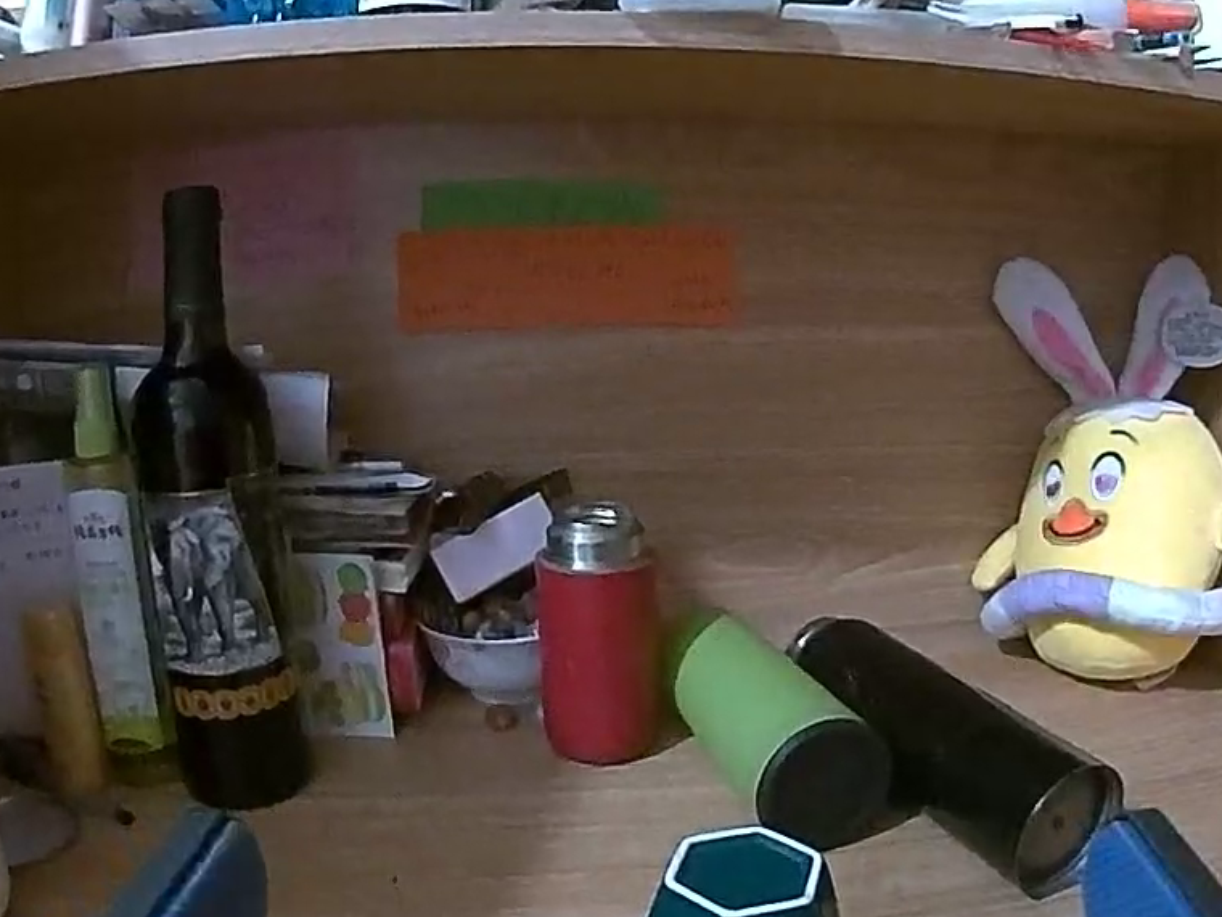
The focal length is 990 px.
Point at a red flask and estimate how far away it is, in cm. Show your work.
Pixel: (598, 653)
Endpoints: (590, 503), (608, 764)
Span in the image = sqrt((608 - 590)^2 + (764 - 503)^2) = 262 px
Real span ≈ 13.6 cm
Distance = focal length * real span / span in the image = 990 * 13.6 / 262 = 51.4 cm
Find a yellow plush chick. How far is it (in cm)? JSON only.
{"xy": [1121, 554], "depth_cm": 53.5}
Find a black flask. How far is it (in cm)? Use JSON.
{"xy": [960, 755], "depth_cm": 40.7}
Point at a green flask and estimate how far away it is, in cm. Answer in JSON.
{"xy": [779, 731], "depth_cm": 41.9}
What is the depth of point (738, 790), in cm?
44.1
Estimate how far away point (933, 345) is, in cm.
64.0
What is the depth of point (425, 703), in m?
0.57
